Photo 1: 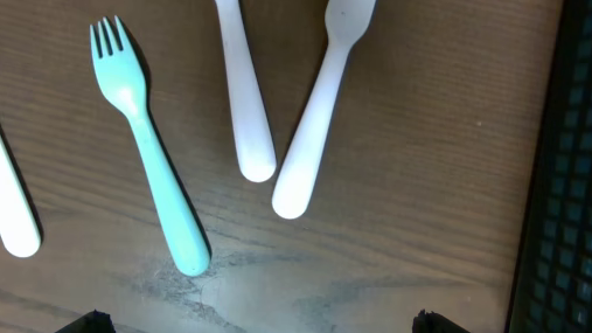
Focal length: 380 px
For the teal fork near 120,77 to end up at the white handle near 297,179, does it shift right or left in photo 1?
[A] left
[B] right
B
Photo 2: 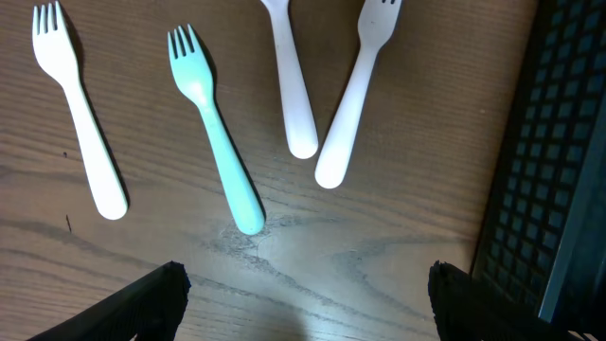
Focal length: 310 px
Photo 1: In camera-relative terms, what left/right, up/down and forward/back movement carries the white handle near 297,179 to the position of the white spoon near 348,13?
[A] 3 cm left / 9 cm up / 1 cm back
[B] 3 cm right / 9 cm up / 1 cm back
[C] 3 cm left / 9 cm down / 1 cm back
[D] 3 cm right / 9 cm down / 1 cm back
B
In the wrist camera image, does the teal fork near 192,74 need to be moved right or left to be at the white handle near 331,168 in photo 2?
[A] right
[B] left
A
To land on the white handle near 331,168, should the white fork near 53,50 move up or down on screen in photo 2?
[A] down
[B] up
A
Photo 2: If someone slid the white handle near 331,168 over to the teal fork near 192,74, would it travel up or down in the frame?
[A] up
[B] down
A
